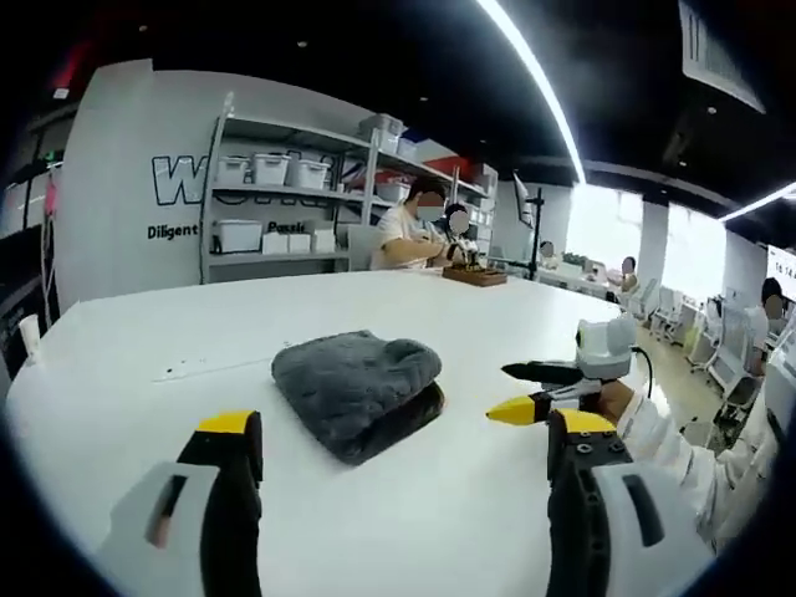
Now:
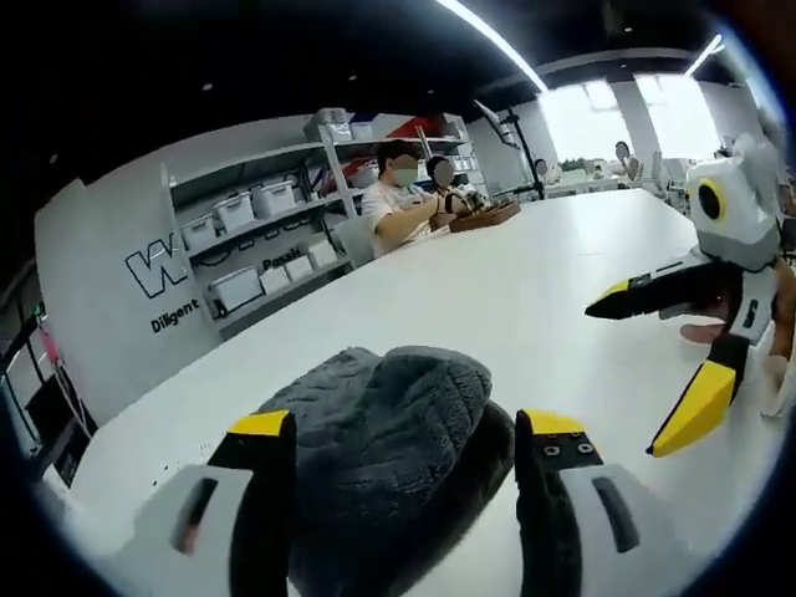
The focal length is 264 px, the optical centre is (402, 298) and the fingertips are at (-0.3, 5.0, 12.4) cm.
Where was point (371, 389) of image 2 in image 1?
[383, 353]
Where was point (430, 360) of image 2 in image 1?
[421, 348]
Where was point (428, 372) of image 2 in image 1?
[418, 352]
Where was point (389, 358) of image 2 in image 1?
[400, 340]
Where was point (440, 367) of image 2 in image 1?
[425, 353]
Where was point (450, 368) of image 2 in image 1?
[429, 355]
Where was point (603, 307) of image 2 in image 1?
[512, 370]
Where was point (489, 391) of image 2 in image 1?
[438, 374]
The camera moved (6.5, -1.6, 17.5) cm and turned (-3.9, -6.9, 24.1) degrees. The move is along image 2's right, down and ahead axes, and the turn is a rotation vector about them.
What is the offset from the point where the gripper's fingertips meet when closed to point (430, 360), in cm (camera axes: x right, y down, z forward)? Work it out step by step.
Match in image 1: (421, 348)
Lens distortion: small
Corrected for the turn = (421, 348) rotated by (3.9, 6.9, -24.1) degrees = (468, 312)
Disparity in y = 312 - 360 = -48 px
Pixels from centre = 312 - 298 = 14 px
Depth = (focal length * move down - pixels from centre * move ahead) / disparity = (264 * (-1.6) - 14 * 17.5) / (-48) = (-422.4 - 245) / (-48) = -667.4 / (-48) = 13.9 cm
Right of the camera = (x - centre x) * depth / focal length = (430 - 402) * 13.9 / 264 = 1.5 cm
Down from the camera = (y - centre y) * depth / focal length = (360 - 298) * 13.9 / 264 = 3.3 cm
Offset = (right, down, depth) - fingertips = (1.5, 3.3, 13.9) - (-0.3, 5.0, 12.4) = (1.8, -1.7, 1.5) cm
If I closed now, would that point be between the fingertips? maybe
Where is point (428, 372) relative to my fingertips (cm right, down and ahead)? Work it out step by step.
Match in image 1: (418, 352)
Lens distortion: small
Corrected for the turn = (418, 352) rotated by (3.9, 6.9, -24.1) degrees = (466, 317)
Disparity in y = 317 - 372 = -55 px
Pixels from centre = 317 - 298 = 19 px
Depth = (focal length * move down - pixels from centre * move ahead) / disparity = (264 * (-1.6) - 19 * 17.5) / (-55) = (-422.4 - 332.5) / (-55) = -754.9 / (-55) = 13.7 cm
Right of the camera ~ 1.4 cm
Down from the camera ~ 4.0 cm
Offset = (right, down, depth) - fingertips = (1.4, 4.0, 13.7) - (-0.3, 5.0, 12.4) = (1.7, -1.0, 1.3) cm
If I closed now, would that point be between the fingertips? maybe
